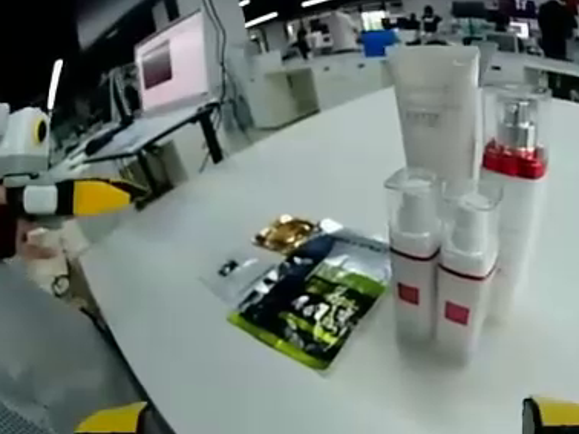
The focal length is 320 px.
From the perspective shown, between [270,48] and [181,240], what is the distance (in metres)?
5.348

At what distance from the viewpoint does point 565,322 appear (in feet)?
0.558

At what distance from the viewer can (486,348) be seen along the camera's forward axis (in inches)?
7.16

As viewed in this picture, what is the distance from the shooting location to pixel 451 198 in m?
0.145

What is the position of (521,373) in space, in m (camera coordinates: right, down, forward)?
(0.151, 0.099, 0.155)

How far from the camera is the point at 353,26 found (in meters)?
3.834

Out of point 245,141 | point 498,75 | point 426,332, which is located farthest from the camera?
point 245,141

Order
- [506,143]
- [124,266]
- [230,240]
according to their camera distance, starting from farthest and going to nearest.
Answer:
[124,266] → [230,240] → [506,143]

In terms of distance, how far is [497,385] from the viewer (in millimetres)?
155

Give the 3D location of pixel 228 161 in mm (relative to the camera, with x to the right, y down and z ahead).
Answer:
(-136, -124, 713)

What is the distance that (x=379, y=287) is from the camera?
262 millimetres

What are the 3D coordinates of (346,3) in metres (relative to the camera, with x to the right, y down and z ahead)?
(0.766, -3.523, 4.430)

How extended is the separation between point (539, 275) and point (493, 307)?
76 mm

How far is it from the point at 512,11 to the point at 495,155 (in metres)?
4.929

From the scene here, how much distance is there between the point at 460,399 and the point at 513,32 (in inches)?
178.10

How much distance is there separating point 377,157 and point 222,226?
0.891 feet

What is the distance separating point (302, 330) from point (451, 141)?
0.177 metres

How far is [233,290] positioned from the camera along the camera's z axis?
1.043ft

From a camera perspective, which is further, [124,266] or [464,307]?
[124,266]

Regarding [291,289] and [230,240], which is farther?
[230,240]

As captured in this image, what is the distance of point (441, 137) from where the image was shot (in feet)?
0.591

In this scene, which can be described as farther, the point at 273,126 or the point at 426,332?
the point at 273,126

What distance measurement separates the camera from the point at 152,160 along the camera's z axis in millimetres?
1429
